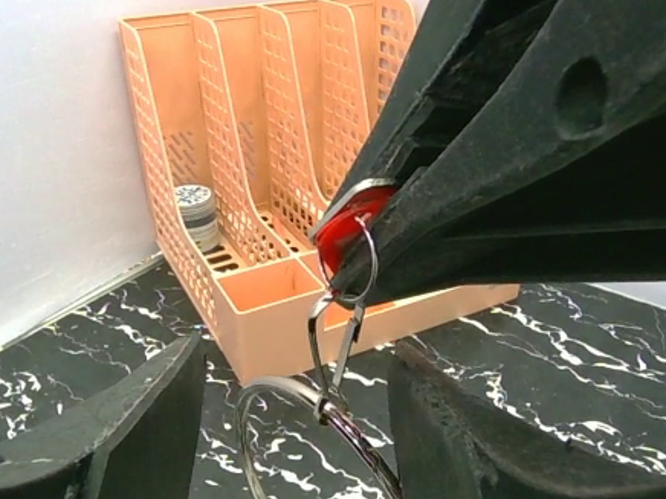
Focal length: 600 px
[INFO] fingertip-to-red tag lateral offset: Right: 0.9 cm.
[INFO] distance camera to the red tag: 11.7 cm.
